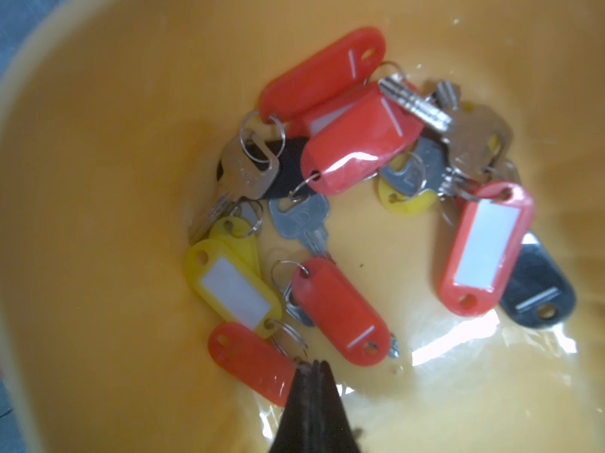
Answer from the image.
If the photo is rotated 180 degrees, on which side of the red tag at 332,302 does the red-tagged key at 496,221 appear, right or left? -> Left
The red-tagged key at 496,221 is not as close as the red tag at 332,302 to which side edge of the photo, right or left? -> Left
